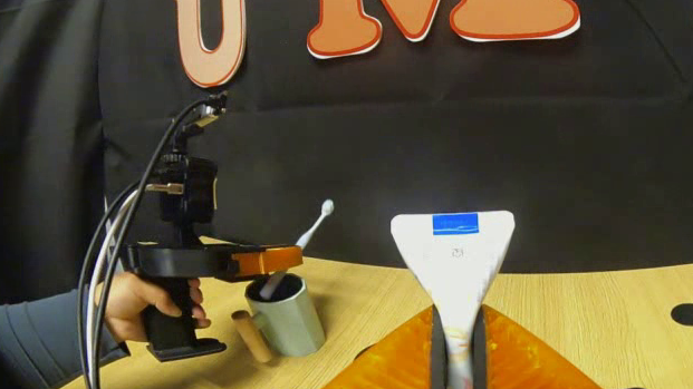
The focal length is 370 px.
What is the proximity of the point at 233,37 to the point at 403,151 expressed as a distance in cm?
38.8

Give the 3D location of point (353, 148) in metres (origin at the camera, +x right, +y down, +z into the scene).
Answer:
(0.009, -0.074, 0.513)

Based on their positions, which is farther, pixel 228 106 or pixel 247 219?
pixel 247 219

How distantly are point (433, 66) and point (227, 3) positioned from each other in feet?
1.40

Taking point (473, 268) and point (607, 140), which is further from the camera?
point (607, 140)

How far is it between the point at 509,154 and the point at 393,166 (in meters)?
0.16

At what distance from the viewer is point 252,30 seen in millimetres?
529

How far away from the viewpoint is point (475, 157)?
421mm

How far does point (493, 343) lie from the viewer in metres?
0.11

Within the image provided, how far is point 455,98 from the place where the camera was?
1.305 feet

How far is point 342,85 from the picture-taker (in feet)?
1.56

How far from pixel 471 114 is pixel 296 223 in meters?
0.39

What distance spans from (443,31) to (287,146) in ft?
1.07

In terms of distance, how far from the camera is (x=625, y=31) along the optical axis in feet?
0.82

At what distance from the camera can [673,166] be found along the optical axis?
288 mm

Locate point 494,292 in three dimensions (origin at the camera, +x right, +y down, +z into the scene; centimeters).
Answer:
(19.9, 16.3, 45.6)

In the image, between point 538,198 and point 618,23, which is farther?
point 538,198

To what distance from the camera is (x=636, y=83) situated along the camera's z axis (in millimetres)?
271

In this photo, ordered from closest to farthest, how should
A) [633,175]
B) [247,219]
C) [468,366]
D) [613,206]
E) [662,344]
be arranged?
[468,366] < [662,344] < [633,175] < [613,206] < [247,219]

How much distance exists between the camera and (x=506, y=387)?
81mm

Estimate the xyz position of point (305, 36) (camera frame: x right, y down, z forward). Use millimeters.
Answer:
(-74, -255, 476)

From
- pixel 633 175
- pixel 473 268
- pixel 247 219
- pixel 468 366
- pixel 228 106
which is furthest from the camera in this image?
pixel 247 219

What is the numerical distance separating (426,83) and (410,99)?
3.4 centimetres
